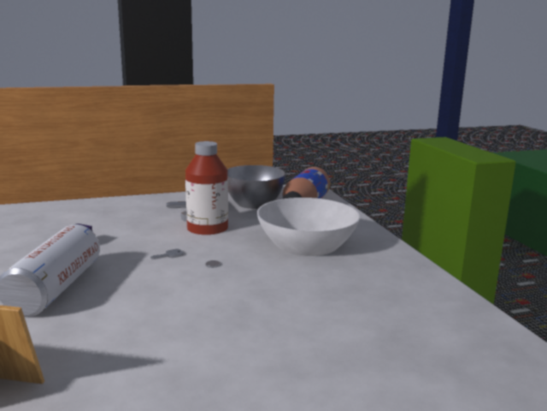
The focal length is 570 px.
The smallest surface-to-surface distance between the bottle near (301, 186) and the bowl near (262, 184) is 0.007 m.
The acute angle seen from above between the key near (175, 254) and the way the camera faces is 60 degrees.
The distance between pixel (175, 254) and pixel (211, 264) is 0.054 m.
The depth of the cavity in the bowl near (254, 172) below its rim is 0.049 m.
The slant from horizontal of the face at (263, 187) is 81 degrees.
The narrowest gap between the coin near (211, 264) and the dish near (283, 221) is 0.074 m.
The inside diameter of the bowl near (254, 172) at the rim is 0.096 m.
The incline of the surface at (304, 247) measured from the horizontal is 54 degrees.
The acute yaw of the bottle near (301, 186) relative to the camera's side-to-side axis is 69 degrees.
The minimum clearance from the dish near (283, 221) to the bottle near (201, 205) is 0.053 m.
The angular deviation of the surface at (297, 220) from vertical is 36 degrees.
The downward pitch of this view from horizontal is 18 degrees.
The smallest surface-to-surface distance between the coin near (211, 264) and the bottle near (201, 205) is 0.092 m.
